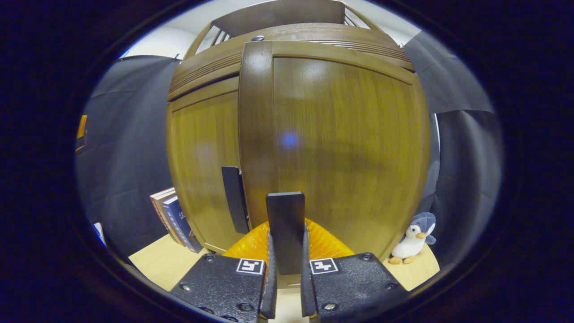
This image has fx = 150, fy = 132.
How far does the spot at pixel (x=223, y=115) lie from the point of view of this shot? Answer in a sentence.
Judging by eye, the spot at pixel (x=223, y=115) is 5.3 in from the camera.
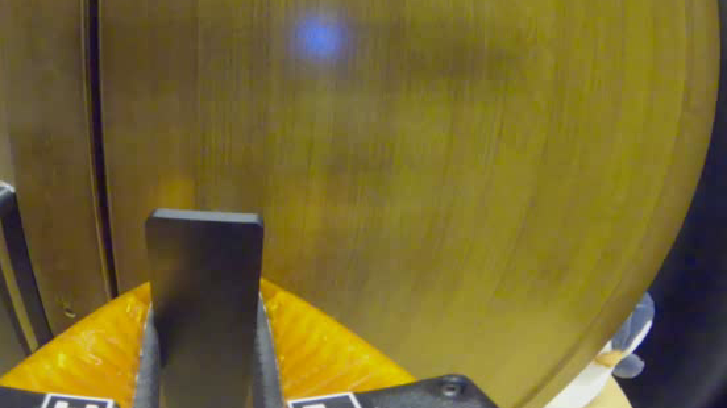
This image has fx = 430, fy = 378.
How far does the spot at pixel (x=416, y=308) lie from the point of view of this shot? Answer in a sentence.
Judging by eye, the spot at pixel (x=416, y=308) is 6.9 in from the camera.
